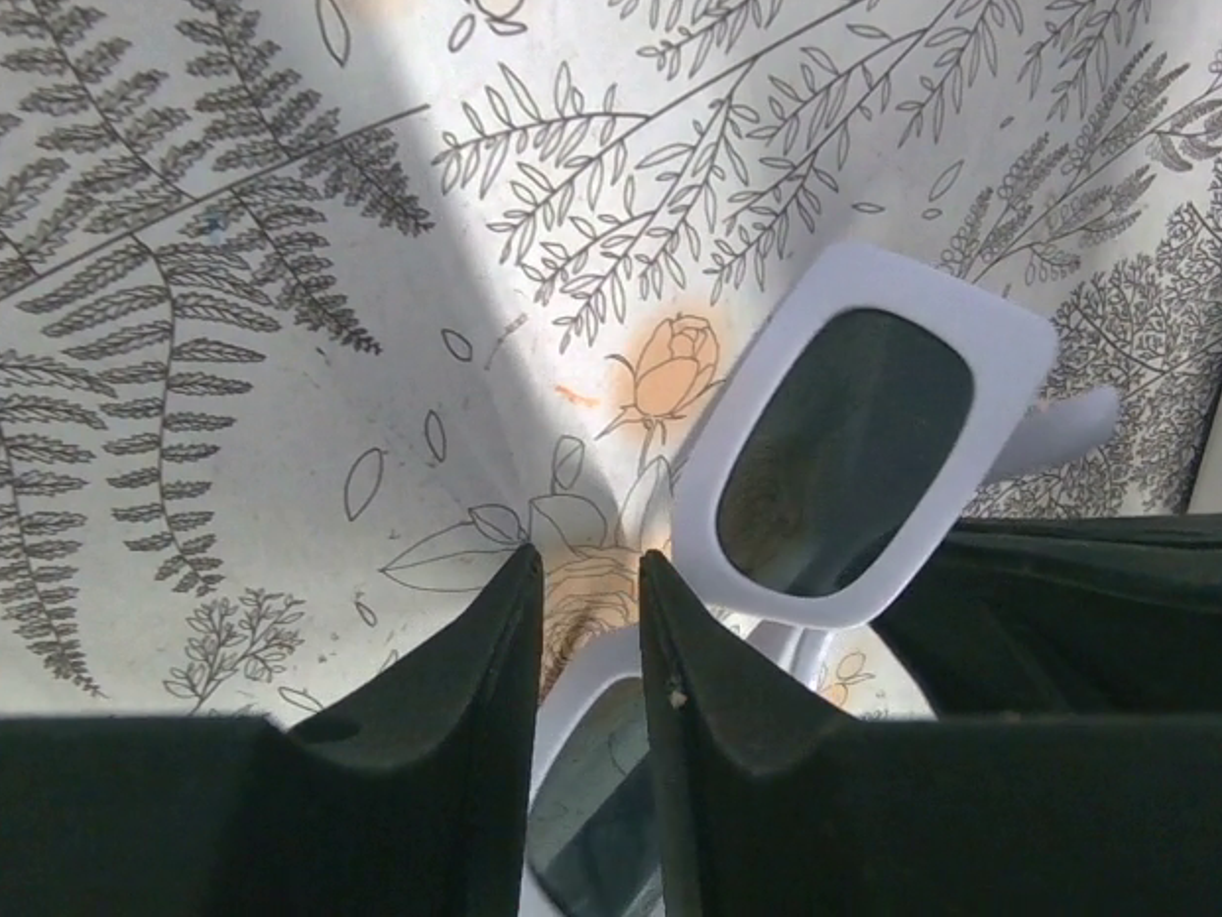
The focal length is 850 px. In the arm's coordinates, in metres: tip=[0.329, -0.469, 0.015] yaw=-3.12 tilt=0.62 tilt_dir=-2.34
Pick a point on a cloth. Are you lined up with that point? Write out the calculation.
Cloth: pixel (284, 266)
Where the gripper would land if lowered straight down: (576, 542)
Gap right in the image ≈ -0.043 m
Gap up in the image ≈ 0.055 m
Image right, in the arm's axes = (cos(yaw), sin(yaw)) = (cos(-3.12), sin(-3.12)) = (-1.000, -0.022)
Image up, in the arm's axes = (-sin(yaw), cos(yaw)) = (0.022, -1.000)
Move = gap right * image right + gap up * image up = -0.043 * (-1.000, -0.022) + 0.055 * (0.022, -1.000) = (0.044, -0.054) m
Goal = tip + move = (0.329, -0.469) + (0.044, -0.054) = (0.373, -0.523) m
Length of the move = sqrt(0.044^2 + (-0.054)^2) = 0.070 m
Lined up (within 0.02 m)? 0.070 >= 0.02, so no
